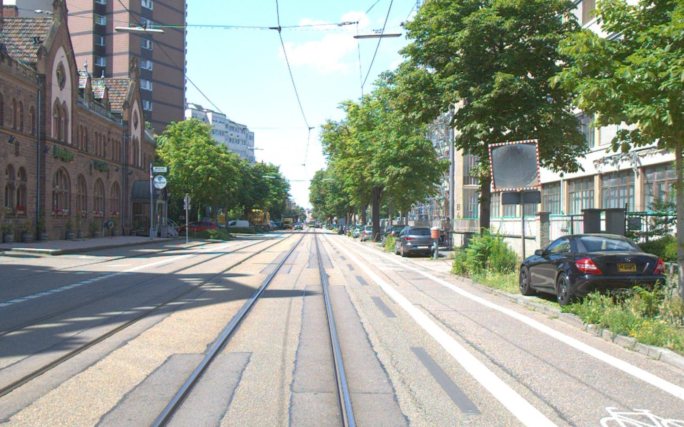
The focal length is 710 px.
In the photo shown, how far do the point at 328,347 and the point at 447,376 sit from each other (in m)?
2.01

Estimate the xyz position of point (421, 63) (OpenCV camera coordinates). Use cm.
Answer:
(250, -451, 2245)

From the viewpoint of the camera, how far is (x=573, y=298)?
11577 mm

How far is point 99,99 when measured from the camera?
5255cm

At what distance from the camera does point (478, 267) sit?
19326 mm

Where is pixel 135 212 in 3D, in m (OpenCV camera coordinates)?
(-16.98, -0.05, 58.13)

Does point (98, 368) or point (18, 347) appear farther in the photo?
point (18, 347)

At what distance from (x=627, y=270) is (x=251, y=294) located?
7.42 metres

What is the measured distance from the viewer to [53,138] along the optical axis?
39.1 meters

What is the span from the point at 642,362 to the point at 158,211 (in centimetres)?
5046

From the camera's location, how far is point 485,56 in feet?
69.7

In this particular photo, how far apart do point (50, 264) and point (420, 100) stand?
13.4 meters

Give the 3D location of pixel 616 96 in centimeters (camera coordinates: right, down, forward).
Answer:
(391, -159, 1020)

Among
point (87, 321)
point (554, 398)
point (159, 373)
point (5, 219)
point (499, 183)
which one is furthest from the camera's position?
point (5, 219)

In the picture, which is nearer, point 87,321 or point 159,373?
point 159,373

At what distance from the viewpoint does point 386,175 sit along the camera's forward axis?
4653 centimetres

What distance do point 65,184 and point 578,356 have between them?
126ft

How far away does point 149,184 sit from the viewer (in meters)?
56.4

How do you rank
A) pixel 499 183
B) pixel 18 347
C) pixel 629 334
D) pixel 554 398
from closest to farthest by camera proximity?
pixel 554 398 < pixel 18 347 < pixel 629 334 < pixel 499 183

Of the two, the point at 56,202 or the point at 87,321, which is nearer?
the point at 87,321

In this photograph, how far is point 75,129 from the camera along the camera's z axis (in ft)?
139

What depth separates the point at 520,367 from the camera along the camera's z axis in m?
7.74

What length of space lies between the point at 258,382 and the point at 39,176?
34.9 metres
